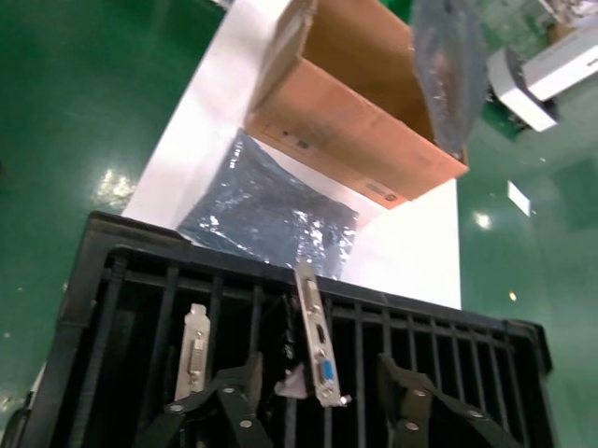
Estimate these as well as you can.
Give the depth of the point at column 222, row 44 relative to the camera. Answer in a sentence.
Along the camera's viewing axis, the point at column 222, row 44 is 603 mm out.
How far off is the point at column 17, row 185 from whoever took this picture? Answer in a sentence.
The point at column 17, row 185 has a depth from the camera of 1001 mm.
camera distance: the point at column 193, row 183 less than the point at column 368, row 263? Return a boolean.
true
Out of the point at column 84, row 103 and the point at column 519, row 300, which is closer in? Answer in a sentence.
Out of the point at column 84, row 103 and the point at column 519, row 300, closest to the camera is the point at column 84, row 103.
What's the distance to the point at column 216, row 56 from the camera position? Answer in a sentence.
The camera is separated from the point at column 216, row 56 by 586 mm.
